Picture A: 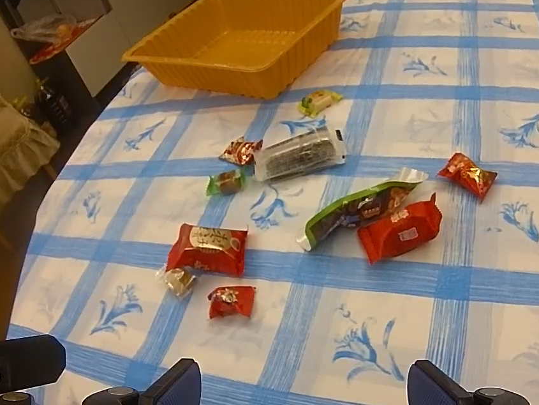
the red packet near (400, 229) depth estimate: 34.4 centimetres
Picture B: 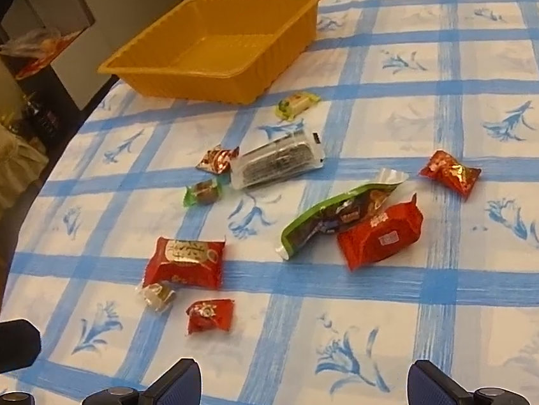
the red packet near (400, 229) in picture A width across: 3.3 centimetres
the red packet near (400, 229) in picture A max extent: 6.6 centimetres
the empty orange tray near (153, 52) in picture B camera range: 63.9 centimetres
